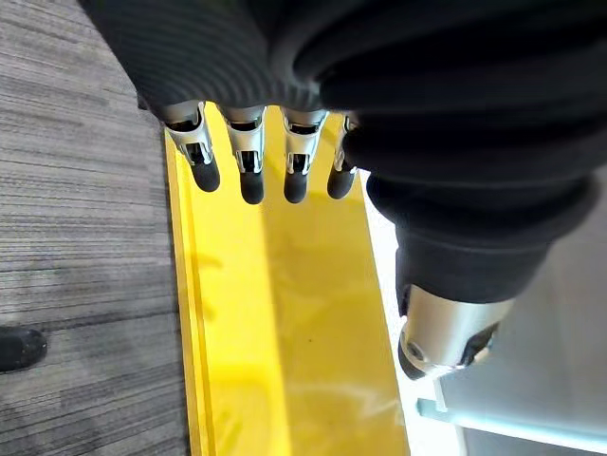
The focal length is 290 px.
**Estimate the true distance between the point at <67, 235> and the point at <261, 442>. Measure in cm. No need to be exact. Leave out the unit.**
49

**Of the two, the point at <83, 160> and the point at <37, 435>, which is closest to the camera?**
point at <37, 435>

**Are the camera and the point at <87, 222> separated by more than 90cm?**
Nope.

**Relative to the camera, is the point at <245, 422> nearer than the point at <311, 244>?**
Yep.

